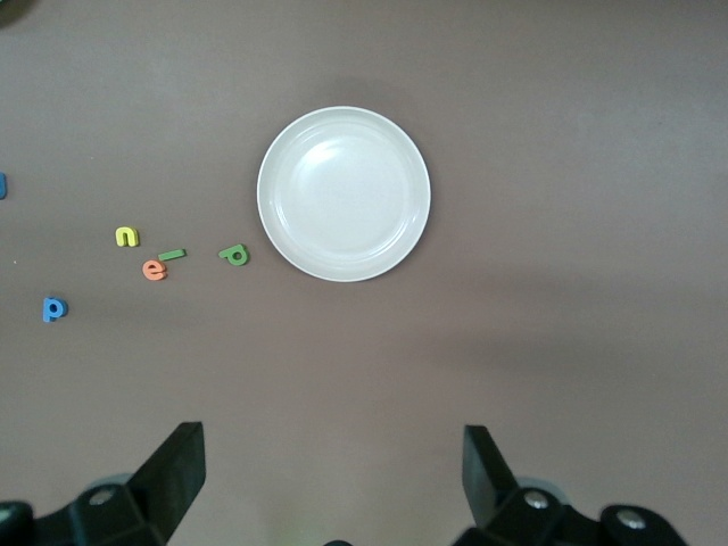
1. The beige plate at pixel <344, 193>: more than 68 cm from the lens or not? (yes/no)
No.
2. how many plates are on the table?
There is one plate on the table.
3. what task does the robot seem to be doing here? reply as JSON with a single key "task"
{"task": "probably sorting or picking up the small colored letters, maybe onto the plate"}
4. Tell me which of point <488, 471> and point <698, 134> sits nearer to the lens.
point <488, 471>
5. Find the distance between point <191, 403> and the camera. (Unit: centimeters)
60.0
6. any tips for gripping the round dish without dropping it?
Grip it gently by the rim and keep it level, since it looks smooth and may be breakable.
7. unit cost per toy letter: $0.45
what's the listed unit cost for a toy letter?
The listed unit cost is $0.45.
